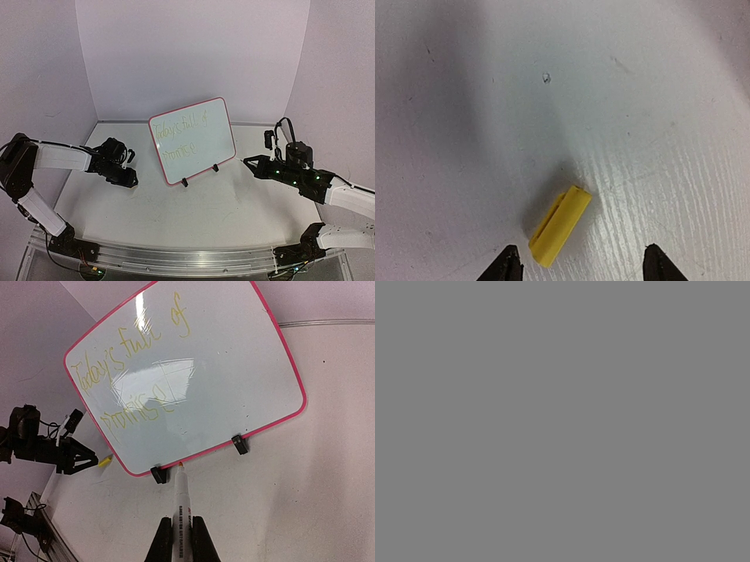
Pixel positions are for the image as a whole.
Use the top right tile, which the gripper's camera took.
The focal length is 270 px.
grip width for the small yellow cap at (559, 225) = 1.4 cm
distance camera to the small yellow cap at (559, 225) = 11.9 cm
